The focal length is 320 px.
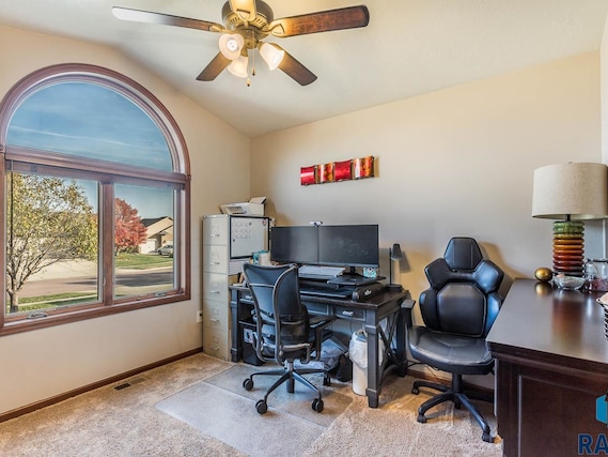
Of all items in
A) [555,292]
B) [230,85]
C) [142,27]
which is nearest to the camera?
[555,292]

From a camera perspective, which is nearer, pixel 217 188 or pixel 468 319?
pixel 468 319

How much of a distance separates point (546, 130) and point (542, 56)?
0.50 m

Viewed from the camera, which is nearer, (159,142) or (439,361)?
(439,361)

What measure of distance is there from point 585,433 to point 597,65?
237 cm

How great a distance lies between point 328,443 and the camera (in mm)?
1934

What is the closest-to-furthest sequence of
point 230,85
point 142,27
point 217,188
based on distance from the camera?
point 142,27 → point 230,85 → point 217,188

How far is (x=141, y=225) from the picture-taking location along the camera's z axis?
3.08m

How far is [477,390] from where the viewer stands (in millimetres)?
2513

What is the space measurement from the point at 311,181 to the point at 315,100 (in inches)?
31.8

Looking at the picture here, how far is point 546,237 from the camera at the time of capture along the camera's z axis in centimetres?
229

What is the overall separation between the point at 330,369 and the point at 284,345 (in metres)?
0.69

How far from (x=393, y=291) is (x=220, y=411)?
1.64m

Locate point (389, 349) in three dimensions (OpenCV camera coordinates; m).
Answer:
(0.74, 1.05, 2.79)

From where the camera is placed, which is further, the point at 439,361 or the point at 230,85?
the point at 230,85

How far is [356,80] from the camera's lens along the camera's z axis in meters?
2.68

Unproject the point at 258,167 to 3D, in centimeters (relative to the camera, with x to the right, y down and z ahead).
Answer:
(-57, -75, 395)

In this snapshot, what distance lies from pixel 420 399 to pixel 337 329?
0.98m

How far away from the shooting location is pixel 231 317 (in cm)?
323

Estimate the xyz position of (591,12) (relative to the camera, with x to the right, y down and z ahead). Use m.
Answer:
(1.64, -1.23, 1.84)

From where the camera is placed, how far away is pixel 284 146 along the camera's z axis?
3.69 meters

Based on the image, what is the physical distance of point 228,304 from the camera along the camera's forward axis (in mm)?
3226

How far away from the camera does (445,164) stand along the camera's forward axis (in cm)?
269
